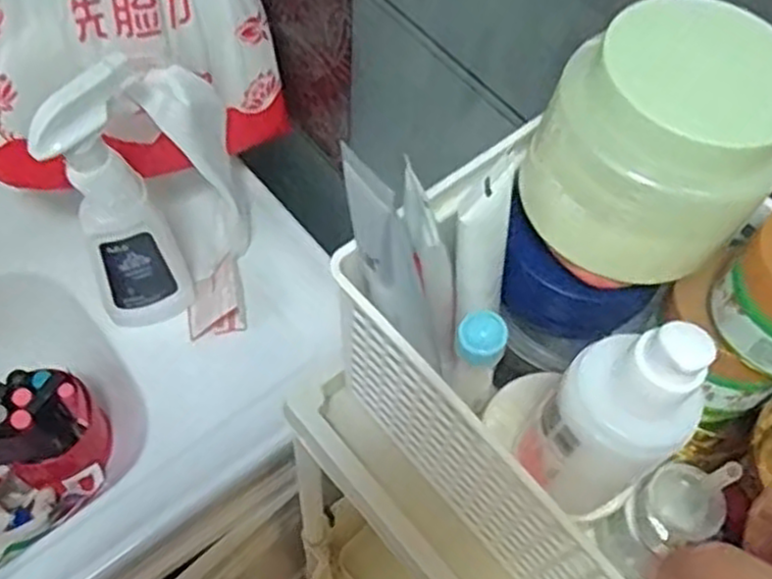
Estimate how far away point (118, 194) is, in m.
0.592
